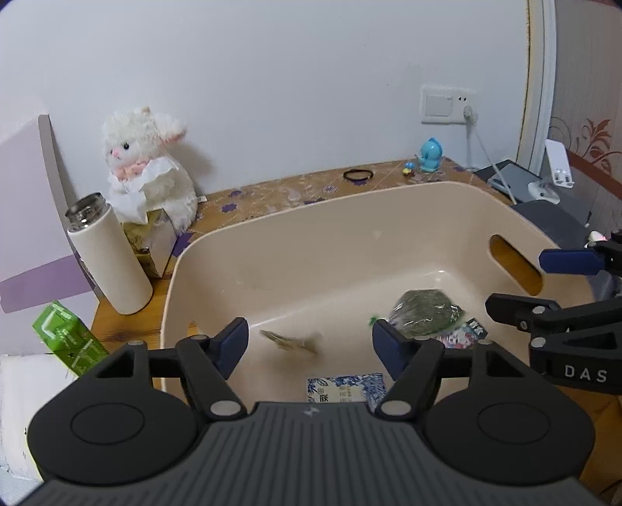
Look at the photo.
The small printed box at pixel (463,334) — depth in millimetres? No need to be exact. approx. 238 millimetres
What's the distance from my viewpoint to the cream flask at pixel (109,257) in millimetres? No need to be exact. approx. 275 millimetres
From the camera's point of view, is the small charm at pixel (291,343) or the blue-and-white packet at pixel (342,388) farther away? the small charm
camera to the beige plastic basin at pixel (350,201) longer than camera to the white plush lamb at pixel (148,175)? no
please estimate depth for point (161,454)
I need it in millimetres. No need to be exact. approx. 41 millimetres
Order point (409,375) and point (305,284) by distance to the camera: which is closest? point (409,375)
